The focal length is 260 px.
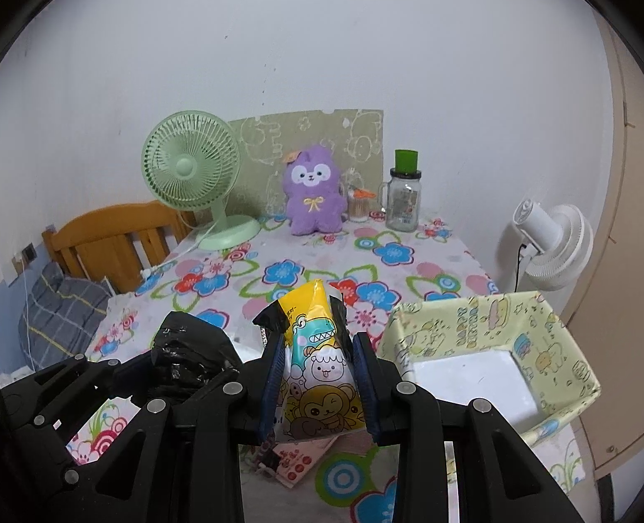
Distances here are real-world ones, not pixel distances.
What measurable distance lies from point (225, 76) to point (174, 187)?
13.58 inches

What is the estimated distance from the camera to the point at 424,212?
26.70 inches

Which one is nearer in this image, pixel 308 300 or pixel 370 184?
pixel 308 300

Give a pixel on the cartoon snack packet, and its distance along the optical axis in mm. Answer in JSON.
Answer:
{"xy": [315, 364], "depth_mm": 100}

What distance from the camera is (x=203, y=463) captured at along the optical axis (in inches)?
1.66

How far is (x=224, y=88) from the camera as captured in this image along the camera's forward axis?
1.721 feet

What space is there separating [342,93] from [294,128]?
0.507 ft

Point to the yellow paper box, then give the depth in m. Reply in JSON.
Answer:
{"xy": [481, 322], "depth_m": 0.234}

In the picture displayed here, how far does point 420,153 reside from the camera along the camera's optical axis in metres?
0.61

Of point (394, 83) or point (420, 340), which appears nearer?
point (420, 340)

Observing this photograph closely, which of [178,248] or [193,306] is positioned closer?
[193,306]

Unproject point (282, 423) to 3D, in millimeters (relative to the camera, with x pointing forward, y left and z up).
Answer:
(95, 17, -70)

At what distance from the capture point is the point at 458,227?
717mm

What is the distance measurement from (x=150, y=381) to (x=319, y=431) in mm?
99

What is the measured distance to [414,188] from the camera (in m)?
0.53

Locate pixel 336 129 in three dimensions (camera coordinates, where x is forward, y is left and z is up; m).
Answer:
(0.594, -0.038, 0.339)

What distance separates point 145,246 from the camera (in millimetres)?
731

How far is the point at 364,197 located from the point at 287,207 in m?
0.18

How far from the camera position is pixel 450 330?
0.24 metres
